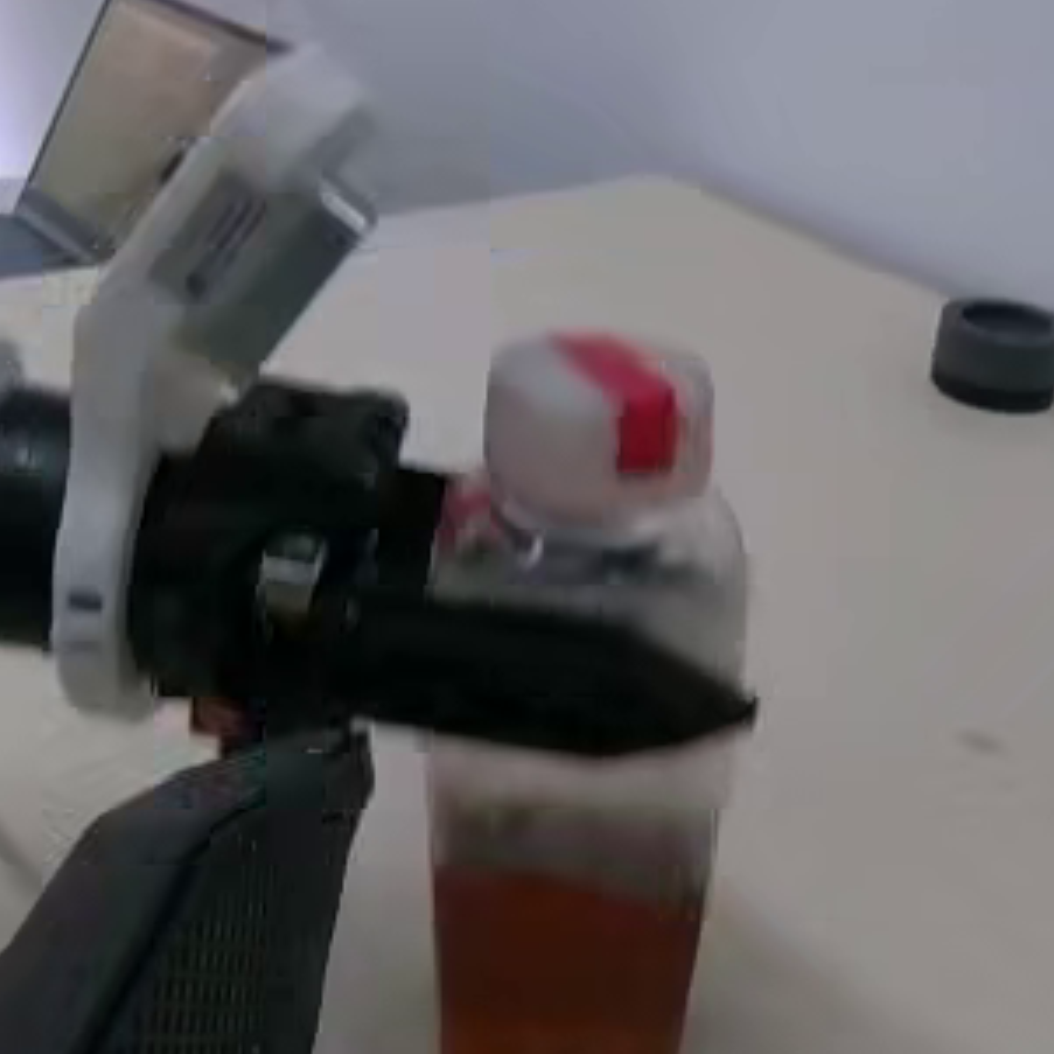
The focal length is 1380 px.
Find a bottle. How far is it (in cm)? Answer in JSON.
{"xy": [569, 866], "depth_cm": 25.0}
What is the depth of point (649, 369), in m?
0.219
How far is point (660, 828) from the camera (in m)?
0.247
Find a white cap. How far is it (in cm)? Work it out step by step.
Location: (600, 421)
Edges: (484, 428), (709, 428)
Size in the image = 709 − 484 = 225 px
Actual size ≈ 3.6 cm
Depth = focal length × actual size ÷ size in the image = 1380 × 3.6 ÷ 225 = 22.1 cm
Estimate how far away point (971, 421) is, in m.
0.643
